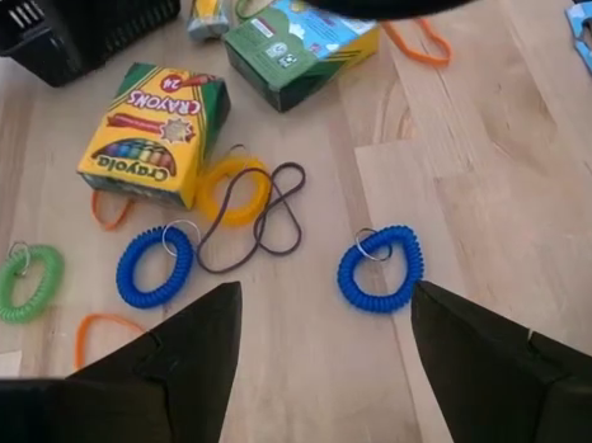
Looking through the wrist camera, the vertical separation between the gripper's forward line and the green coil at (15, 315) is 3.4 inches down.
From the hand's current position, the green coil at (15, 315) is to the left.
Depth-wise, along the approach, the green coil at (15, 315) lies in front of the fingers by 5.2 inches.
